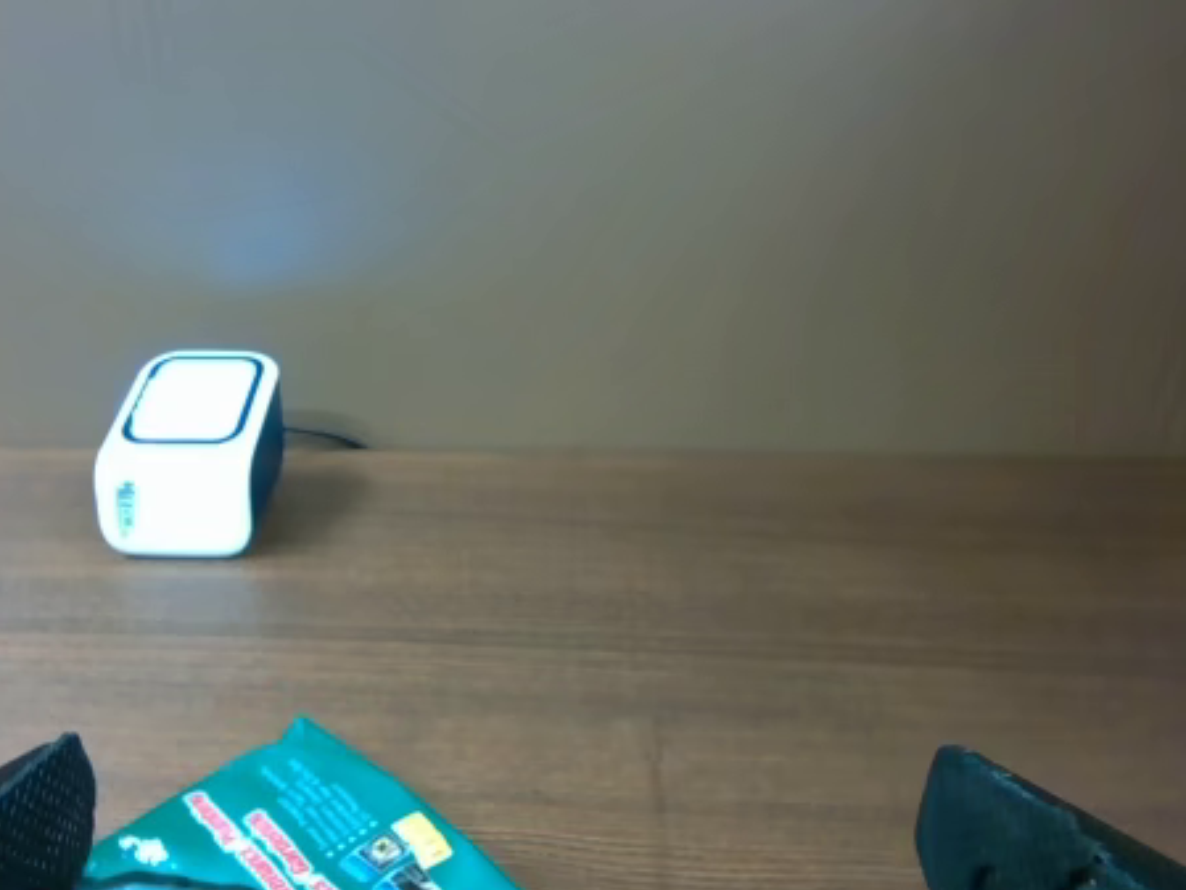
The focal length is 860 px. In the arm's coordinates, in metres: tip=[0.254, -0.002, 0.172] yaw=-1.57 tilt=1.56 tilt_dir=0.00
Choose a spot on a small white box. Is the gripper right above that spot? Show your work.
Small white box: at (194, 445)
Going straight down, the gripper lands: below the image
Error right in the image ≈ -0.179 m
Error up in the image ≈ 0.376 m
Image right, in the arm's axes = (cos(yaw), sin(yaw)) = (cos(-1.57), sin(-1.57)) = (0.001, -1.000)
Image up, in the arm's axes = (-sin(yaw), cos(yaw)) = (1.000, 0.001)
Move = error right × image right + error up × image up = -0.179 × (0.001, -1.000) + 0.376 × (1.000, 0.001) = (0.376, 0.179) m
Goal = tip + move = (0.254, -0.002) + (0.376, 0.179) = (0.630, 0.177) m
Distance to move = √(0.376² + 0.179²) = 0.416 m
Lined up (within 0.02 m)? 0.416 ≥ 0.02, so no
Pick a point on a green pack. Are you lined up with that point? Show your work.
Green pack: at (294, 856)
Going straight down, the gripper lands: below the image
Error right in the image ≈ -0.068 m
Error up in the image ≈ 0.127 m
Image right, in the arm's axes = (cos(yaw), sin(yaw)) = (cos(-1.57), sin(-1.57)) = (0.001, -1.000)
Image up, in the arm's axes = (-sin(yaw), cos(yaw)) = (1.000, 0.001)
Move = error right × image right + error up × image up = -0.068 × (0.001, -1.000) + 0.127 × (1.000, 0.001) = (0.127, 0.068) m
Goal = tip + move = (0.254, -0.002) + (0.127, 0.068) = (0.381, 0.066) m
Distance to move = √(0.127² + 0.068²) = 0.144 m
Lined up (within 0.02 m)? 0.144 ≥ 0.02, so no
